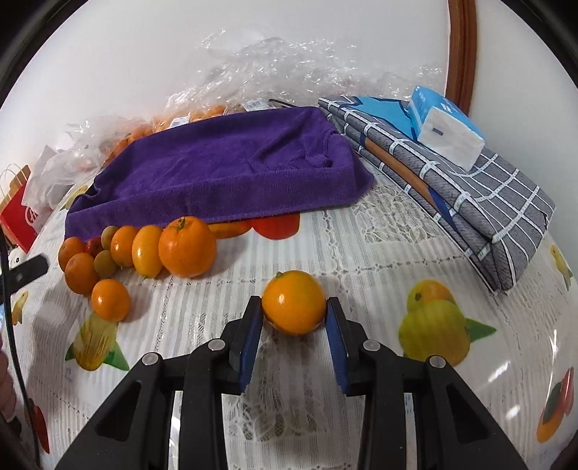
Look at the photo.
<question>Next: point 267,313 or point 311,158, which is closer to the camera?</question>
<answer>Out of point 267,313 and point 311,158, closest to the camera is point 267,313.</answer>
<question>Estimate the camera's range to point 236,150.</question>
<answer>Seen from the camera, point 236,150 lies at a depth of 10.6 inches.</answer>
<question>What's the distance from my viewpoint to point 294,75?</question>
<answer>The depth of point 294,75 is 14.4 inches.</answer>
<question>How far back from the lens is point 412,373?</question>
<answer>The distance from the camera to point 412,373 is 2.3 inches.</answer>
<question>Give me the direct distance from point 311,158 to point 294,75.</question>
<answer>The distance separating point 311,158 and point 294,75 is roughly 10.8 inches.</answer>
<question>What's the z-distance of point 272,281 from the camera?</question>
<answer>The camera is separated from point 272,281 by 4.5 inches.</answer>
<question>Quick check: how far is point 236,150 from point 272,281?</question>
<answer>From point 236,150 to point 272,281 it is 8.4 inches.</answer>
